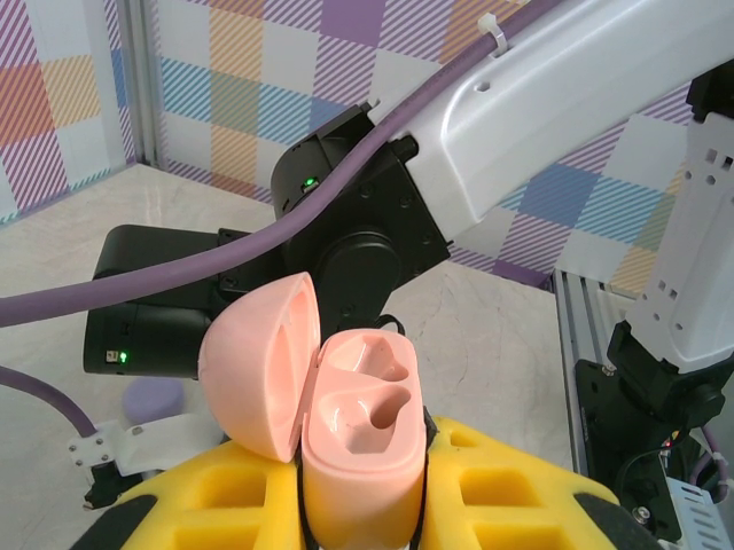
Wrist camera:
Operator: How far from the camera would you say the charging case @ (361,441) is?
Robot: 75 mm, roughly.
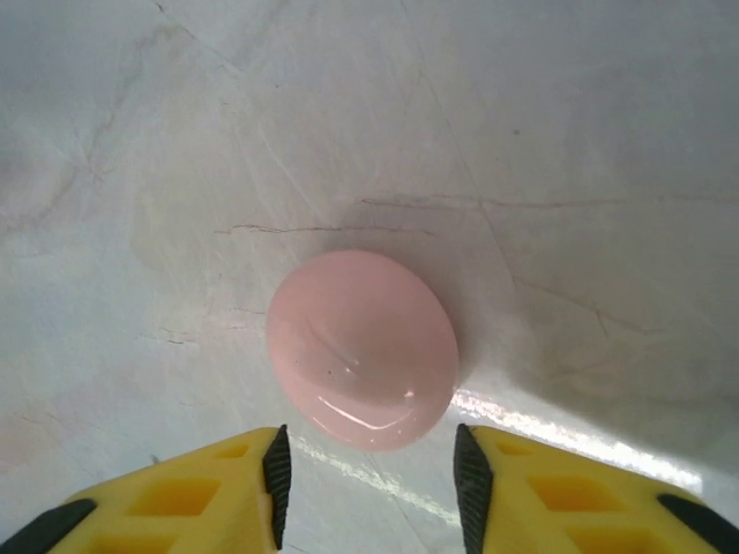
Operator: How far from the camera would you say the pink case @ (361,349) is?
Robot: 96 mm, roughly.
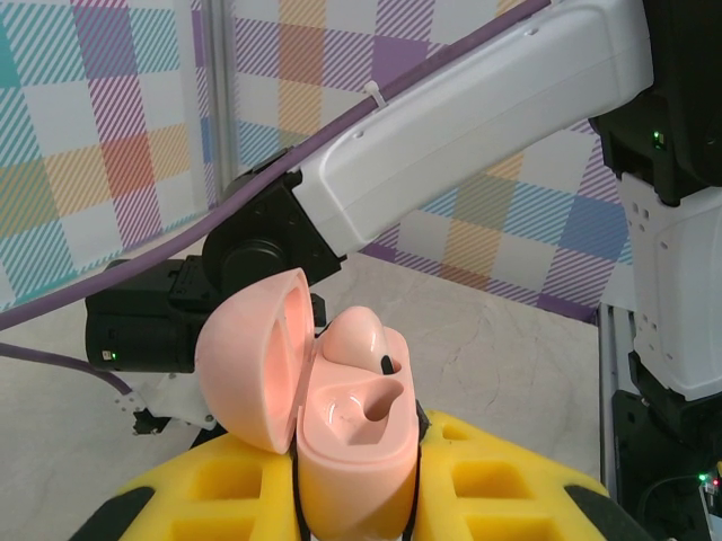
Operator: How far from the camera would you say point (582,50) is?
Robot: 200 mm, roughly.
